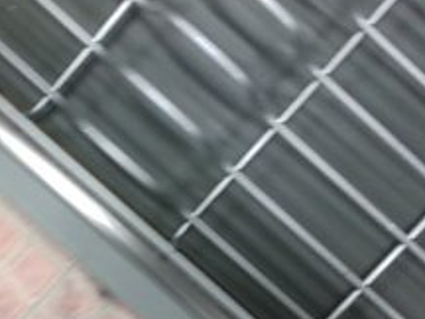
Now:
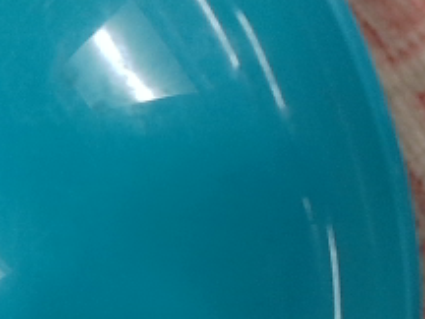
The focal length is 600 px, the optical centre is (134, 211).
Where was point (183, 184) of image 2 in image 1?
out of view
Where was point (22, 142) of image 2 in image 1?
out of view
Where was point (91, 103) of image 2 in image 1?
out of view
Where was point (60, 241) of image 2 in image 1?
out of view
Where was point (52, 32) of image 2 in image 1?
out of view
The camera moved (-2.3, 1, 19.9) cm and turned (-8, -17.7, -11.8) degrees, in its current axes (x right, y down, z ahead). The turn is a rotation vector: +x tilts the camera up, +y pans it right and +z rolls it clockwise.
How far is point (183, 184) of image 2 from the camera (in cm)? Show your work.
Same point in image 1: out of view, so can't triangulate
Depth ≈ 8.1 cm
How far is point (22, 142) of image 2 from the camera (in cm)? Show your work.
Same point in image 1: out of view, so can't triangulate
Depth ≈ 8.9 cm
